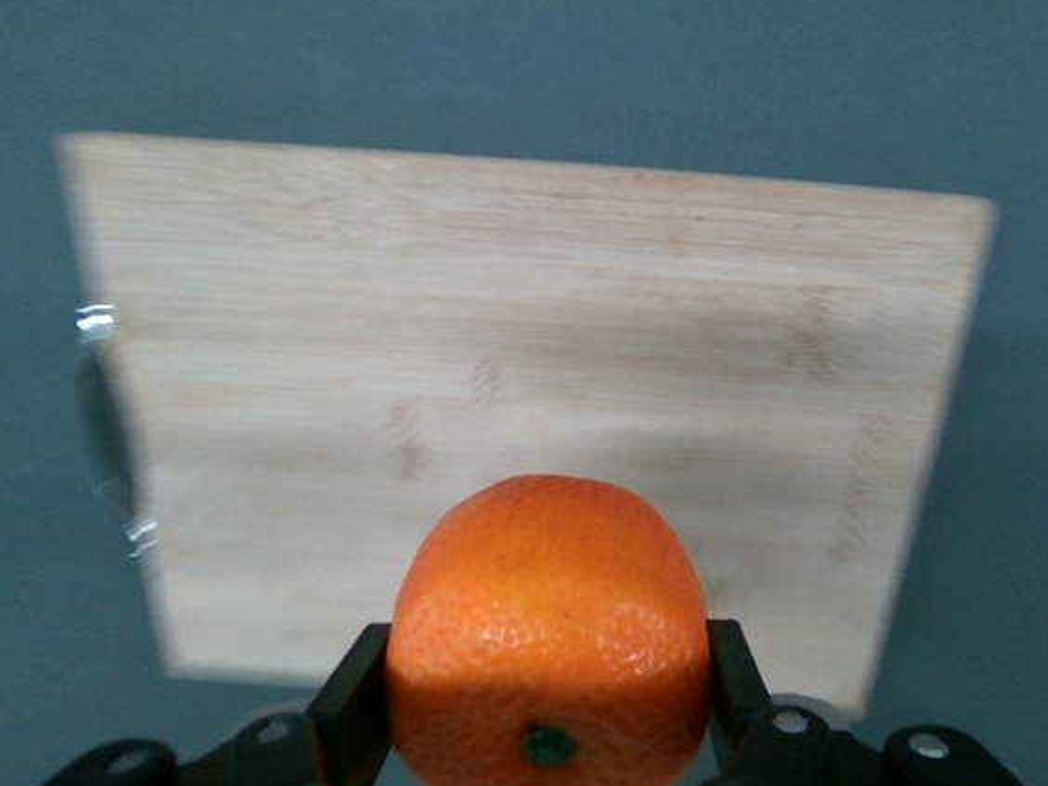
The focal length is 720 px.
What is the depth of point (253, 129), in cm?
25.9
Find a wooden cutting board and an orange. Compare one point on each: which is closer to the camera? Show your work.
Wooden cutting board: at (365, 337), depth ≈ 27.9 cm
Orange: at (550, 649), depth ≈ 12.5 cm
Depths: 12.5 < 27.9
Closer: orange
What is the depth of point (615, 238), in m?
0.264
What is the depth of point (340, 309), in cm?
27.5
